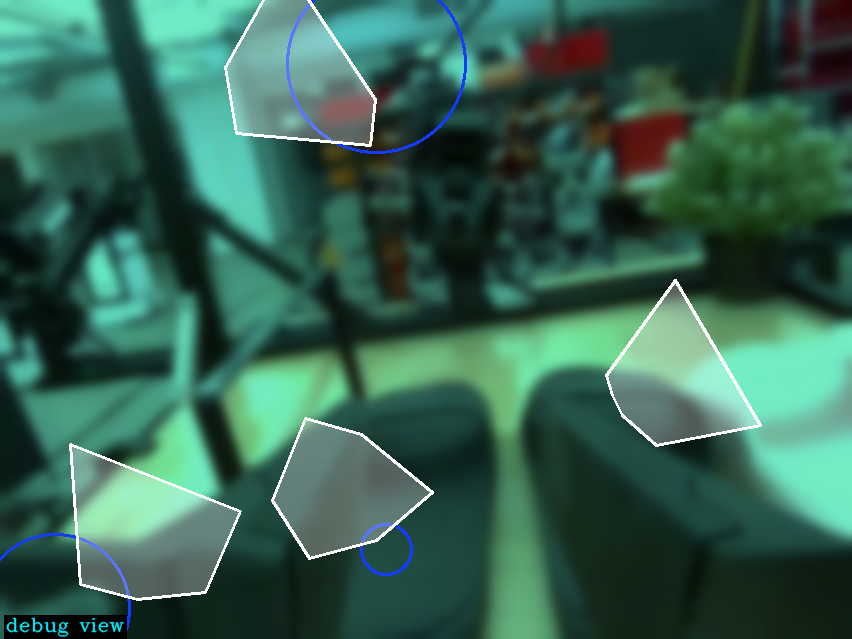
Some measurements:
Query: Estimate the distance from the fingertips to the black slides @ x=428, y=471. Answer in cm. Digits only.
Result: 23.0
